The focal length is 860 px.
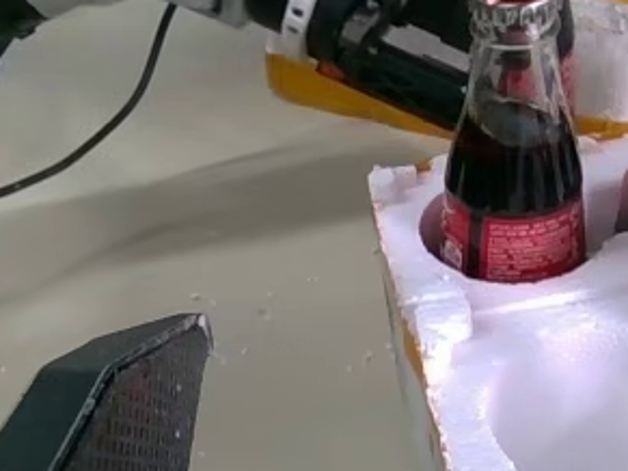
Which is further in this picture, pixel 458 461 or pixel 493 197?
pixel 493 197

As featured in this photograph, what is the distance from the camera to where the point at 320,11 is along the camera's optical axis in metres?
0.400

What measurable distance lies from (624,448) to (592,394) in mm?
20

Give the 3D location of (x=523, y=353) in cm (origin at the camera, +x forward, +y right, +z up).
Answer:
(26.9, 6.8, -3.8)

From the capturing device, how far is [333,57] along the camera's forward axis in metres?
0.408

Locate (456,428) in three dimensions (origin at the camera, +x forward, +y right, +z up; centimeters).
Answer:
(24.3, 4.2, -5.6)

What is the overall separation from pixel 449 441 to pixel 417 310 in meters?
0.052

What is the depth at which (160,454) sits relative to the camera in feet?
0.279

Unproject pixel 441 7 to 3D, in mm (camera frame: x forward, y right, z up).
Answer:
(414, 62, 109)

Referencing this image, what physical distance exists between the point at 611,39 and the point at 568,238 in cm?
21.2

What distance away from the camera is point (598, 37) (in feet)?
1.512

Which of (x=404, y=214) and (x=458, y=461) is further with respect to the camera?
(x=404, y=214)

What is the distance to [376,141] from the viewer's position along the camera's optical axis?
547 mm

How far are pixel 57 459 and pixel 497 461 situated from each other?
0.613 ft

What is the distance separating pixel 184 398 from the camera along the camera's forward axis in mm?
93

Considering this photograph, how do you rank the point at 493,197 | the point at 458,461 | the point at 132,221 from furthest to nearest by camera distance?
the point at 132,221
the point at 493,197
the point at 458,461

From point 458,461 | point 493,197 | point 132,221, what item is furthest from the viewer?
point 132,221

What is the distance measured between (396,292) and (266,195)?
22.5cm

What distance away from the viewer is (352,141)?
1.800ft

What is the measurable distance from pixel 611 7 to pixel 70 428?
1.504 feet

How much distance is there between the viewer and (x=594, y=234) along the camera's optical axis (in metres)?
0.326

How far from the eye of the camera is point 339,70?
0.413 metres

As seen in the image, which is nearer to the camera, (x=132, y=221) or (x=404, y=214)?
(x=404, y=214)
